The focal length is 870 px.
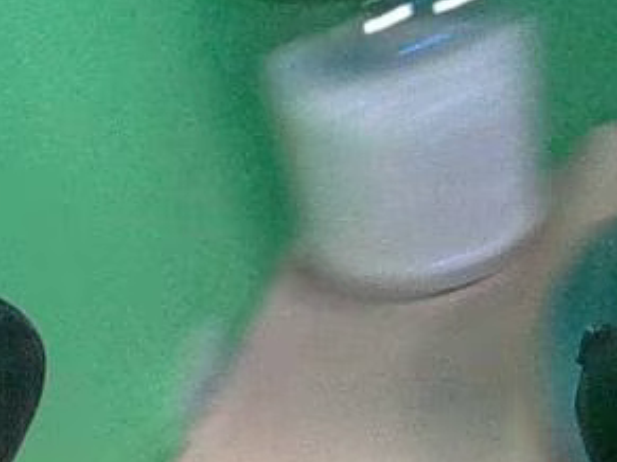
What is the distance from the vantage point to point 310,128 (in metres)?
0.31

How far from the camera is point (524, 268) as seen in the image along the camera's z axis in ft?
1.12

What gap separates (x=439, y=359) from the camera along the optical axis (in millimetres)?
307

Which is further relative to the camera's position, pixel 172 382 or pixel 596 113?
pixel 596 113

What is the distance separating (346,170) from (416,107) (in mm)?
34

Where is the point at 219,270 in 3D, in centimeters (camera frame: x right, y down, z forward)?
(-3.4, 1.5, 31.9)

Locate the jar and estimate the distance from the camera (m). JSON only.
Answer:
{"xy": [403, 81], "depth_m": 0.294}

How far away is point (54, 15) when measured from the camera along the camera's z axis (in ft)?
0.79

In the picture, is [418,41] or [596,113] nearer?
[418,41]

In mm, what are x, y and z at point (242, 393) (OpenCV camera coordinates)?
(-24, 58, 306)

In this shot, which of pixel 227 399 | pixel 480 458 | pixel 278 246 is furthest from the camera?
pixel 278 246

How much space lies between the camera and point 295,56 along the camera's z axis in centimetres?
30.4

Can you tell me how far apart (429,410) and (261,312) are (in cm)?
8.5

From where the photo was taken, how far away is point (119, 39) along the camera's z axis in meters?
0.27

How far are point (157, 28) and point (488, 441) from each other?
0.562 ft

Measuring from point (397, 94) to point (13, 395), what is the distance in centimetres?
22.6

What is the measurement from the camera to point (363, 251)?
33.1 cm

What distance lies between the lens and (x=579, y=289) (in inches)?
11.25
